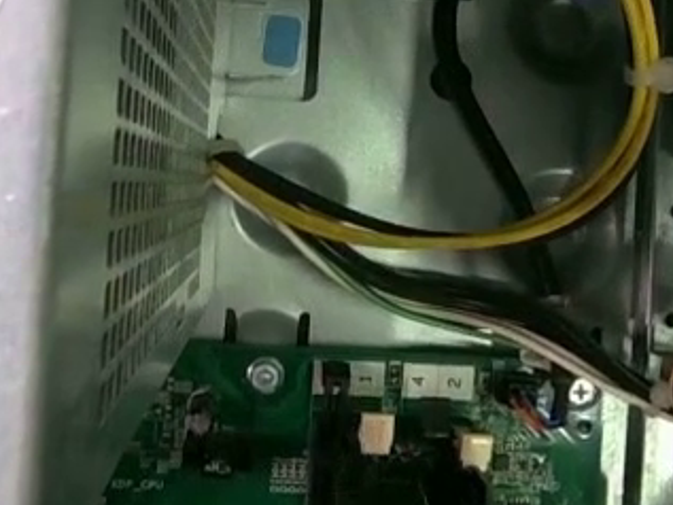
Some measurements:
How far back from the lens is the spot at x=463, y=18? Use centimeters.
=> 20.1
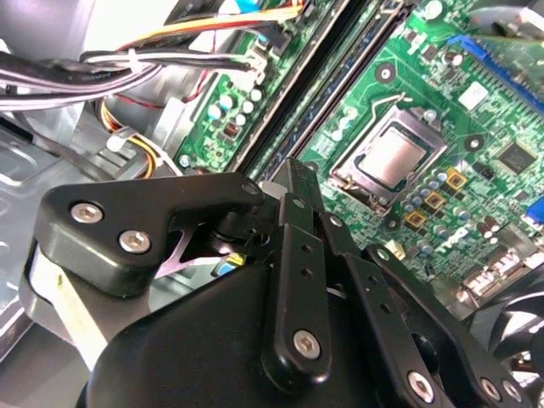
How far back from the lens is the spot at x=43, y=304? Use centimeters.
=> 8.2
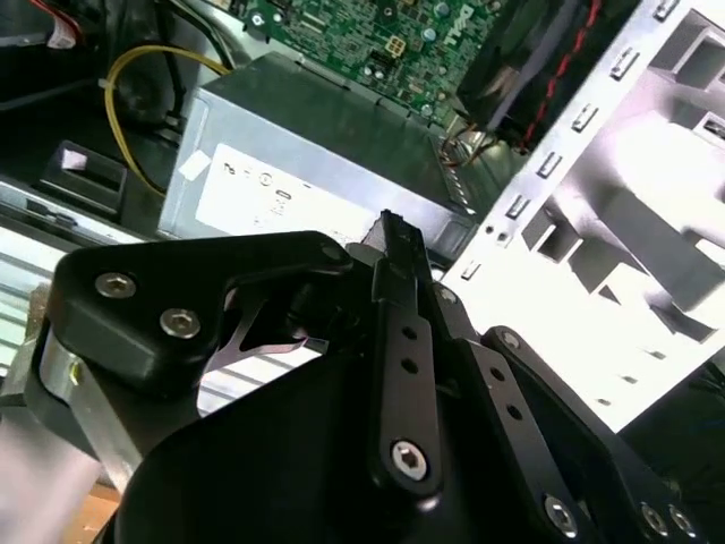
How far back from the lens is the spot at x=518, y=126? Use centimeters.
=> 19.2
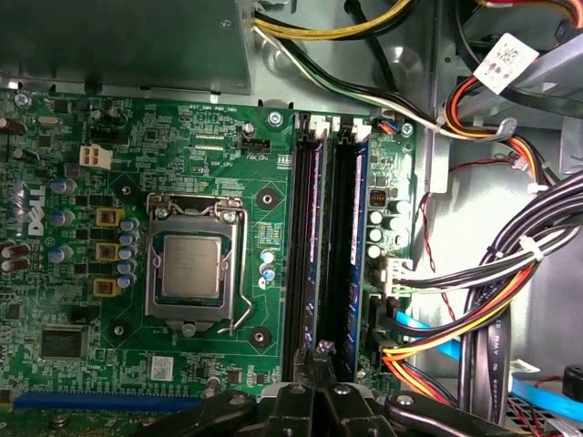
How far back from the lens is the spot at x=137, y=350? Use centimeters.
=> 19.3
